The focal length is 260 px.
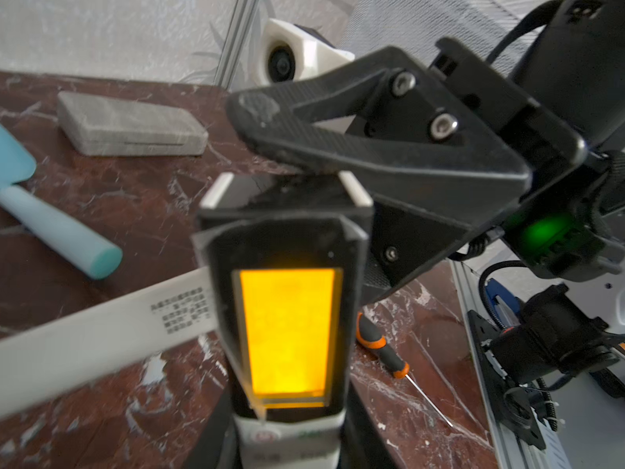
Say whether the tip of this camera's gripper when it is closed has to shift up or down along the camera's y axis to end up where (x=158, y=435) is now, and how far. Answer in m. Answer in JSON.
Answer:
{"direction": "down", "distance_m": 0.066}

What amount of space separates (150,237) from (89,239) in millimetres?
66

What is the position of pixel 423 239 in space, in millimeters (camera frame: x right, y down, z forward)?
(42, 2, 104)

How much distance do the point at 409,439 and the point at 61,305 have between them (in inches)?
12.30

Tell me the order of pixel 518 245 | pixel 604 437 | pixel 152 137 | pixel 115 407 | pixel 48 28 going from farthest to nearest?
pixel 604 437 → pixel 48 28 → pixel 152 137 → pixel 518 245 → pixel 115 407

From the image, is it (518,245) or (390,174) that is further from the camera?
(518,245)

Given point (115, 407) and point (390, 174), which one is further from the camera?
point (115, 407)

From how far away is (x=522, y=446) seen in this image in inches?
13.42

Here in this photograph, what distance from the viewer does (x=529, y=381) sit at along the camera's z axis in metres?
0.40

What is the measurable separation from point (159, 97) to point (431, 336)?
574 mm

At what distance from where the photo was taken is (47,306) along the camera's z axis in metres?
0.17

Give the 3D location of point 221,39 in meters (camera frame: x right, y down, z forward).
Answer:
(-0.224, -0.446, 0.625)

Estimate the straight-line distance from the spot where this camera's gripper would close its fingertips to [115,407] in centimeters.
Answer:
13.8

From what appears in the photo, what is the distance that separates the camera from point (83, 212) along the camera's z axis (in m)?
0.23

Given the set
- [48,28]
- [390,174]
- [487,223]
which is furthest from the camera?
[48,28]

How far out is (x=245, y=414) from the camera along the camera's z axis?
65 millimetres

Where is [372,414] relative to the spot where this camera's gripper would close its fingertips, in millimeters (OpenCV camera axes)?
(64, 109, 161)

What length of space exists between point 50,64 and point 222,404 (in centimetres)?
53.3

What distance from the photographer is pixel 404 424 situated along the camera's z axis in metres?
0.27

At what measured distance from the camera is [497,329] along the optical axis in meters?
0.51

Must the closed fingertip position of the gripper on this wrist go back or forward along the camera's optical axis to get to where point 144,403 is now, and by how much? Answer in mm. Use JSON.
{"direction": "forward", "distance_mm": 69}

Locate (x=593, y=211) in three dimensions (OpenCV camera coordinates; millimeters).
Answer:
(160, -12, 163)

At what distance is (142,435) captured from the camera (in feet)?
0.50

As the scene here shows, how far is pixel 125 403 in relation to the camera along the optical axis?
157 millimetres

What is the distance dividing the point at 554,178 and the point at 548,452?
0.44 metres

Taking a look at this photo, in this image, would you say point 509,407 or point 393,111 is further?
point 509,407

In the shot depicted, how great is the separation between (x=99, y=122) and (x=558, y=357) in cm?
60.3
